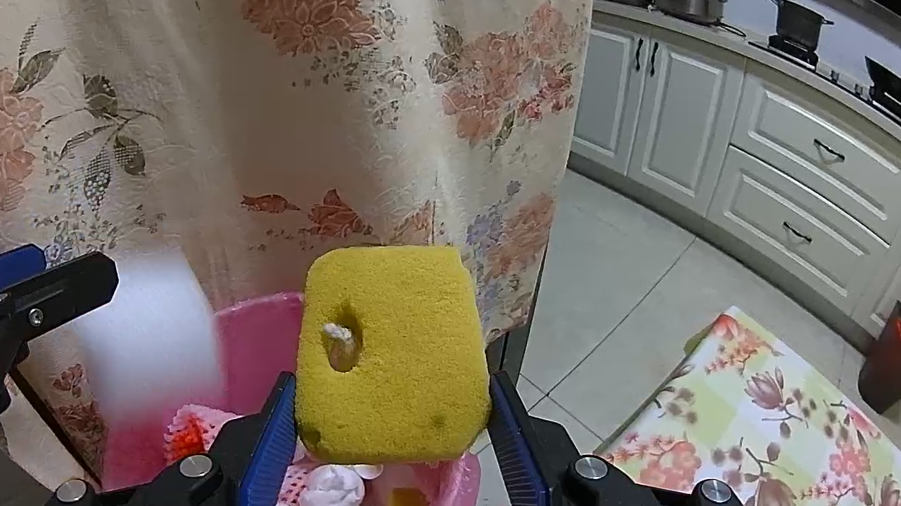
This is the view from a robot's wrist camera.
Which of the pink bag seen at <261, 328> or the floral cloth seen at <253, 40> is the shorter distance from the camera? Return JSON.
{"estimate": "floral cloth"}
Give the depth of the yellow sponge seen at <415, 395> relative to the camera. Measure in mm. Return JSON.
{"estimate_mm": 111}
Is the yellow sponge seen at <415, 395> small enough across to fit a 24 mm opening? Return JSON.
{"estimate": false}
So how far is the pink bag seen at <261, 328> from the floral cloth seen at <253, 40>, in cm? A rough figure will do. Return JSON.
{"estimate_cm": 21}
